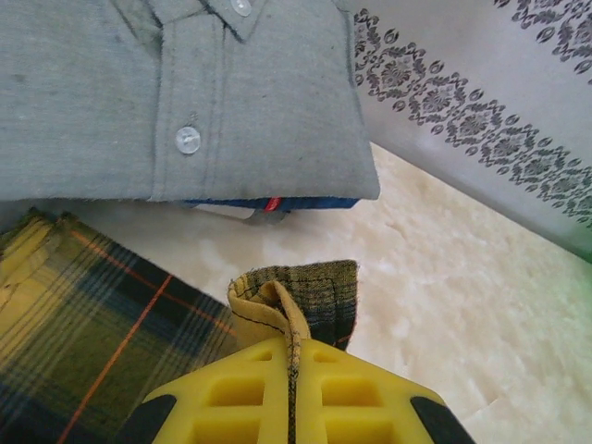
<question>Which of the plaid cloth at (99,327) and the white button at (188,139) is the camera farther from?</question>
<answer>plaid cloth</answer>
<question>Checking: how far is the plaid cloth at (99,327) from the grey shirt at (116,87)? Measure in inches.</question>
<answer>4.9</answer>
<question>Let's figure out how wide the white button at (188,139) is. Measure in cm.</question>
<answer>1.1</answer>
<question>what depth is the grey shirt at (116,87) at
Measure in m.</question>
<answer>0.147</answer>
